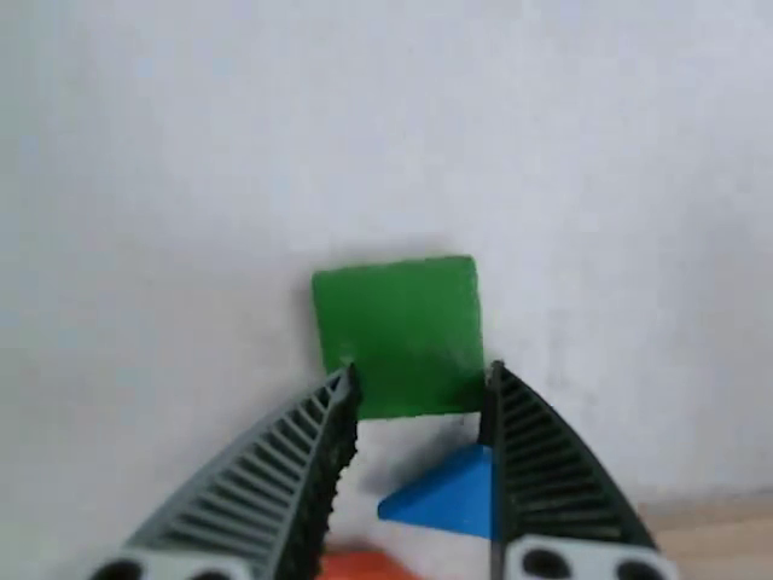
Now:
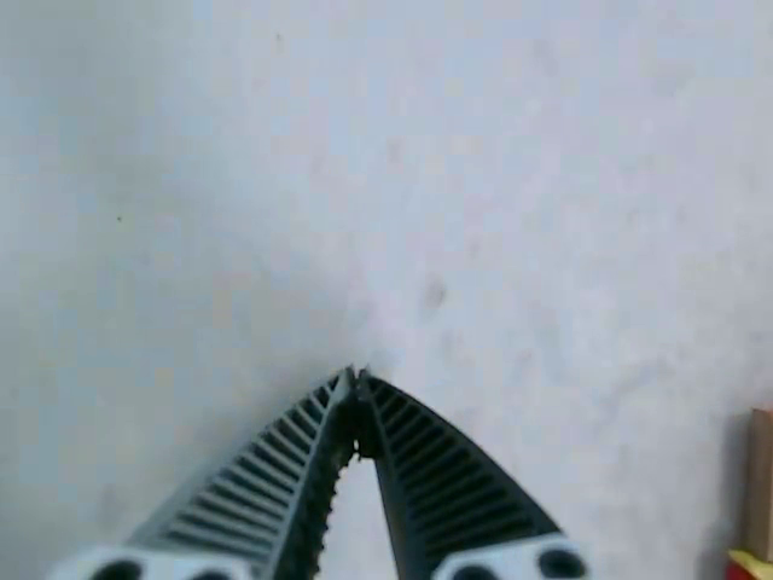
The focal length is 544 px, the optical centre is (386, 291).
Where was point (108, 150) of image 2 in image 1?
out of view
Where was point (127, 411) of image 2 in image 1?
out of view
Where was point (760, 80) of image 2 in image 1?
[142, 307]
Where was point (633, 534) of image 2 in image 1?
out of view
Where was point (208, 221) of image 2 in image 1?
out of view
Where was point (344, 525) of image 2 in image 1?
out of view
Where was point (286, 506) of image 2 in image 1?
on the gripper
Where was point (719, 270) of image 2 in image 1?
hidden
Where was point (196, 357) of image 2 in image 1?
out of view
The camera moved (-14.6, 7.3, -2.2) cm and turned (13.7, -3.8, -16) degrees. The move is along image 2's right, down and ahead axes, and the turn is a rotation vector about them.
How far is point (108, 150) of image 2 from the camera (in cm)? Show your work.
Match in image 1: out of view, so can't triangulate
Depth: about 14.7 cm
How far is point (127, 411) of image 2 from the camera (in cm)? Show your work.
Match in image 1: out of view, so can't triangulate
Depth: about 14.2 cm
